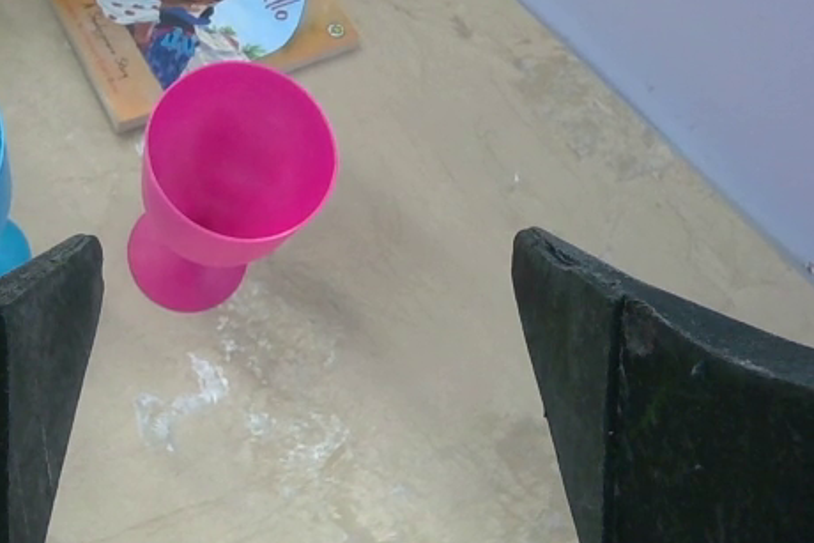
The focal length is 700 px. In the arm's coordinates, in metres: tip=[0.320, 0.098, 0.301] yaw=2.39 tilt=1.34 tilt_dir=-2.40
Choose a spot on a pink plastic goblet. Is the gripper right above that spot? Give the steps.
Pink plastic goblet: at (241, 149)
Where the gripper would land: (159, 399)
Gap right in the image ≈ 0.021 m
Gap up in the image ≈ 0.110 m
Image right, in the arm's axes = (cos(yaw), sin(yaw)) = (cos(2.39), sin(2.39)) = (-0.731, 0.683)
Image up, in the arm's axes = (-sin(yaw), cos(yaw)) = (-0.683, -0.731)
Move = gap right * image right + gap up * image up = 0.021 * (-0.731, 0.683) + 0.110 * (-0.683, -0.731) = (-0.090, -0.066) m
Target = tip + move = (0.320, 0.098) + (-0.090, -0.066) = (0.230, 0.032) m
Distance to move = sqrt((-0.090)^2 + (-0.066)^2) = 0.112 m
Lined up (within 0.02 m)? 0.112 >= 0.02, so no
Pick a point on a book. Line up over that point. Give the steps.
Book: at (145, 16)
Where the gripper would land: (159, 399)
Gap right in the image ≈ -0.032 m
Gap up in the image ≈ 0.255 m
Image right, in the arm's axes = (cos(yaw), sin(yaw)) = (cos(2.39), sin(2.39)) = (-0.731, 0.683)
Image up, in the arm's axes = (-sin(yaw), cos(yaw)) = (-0.683, -0.731)
Move = gap right * image right + gap up * image up = -0.032 * (-0.731, 0.683) + 0.255 * (-0.683, -0.731) = (-0.151, -0.208) m
Target = tip + move = (0.320, 0.098) + (-0.151, -0.208) = (0.169, -0.110) m
Distance to move = sqrt((-0.151)^2 + (-0.208)^2) = 0.257 m
Lined up before moving (within 0.02 m)? 0.257 >= 0.02, so no
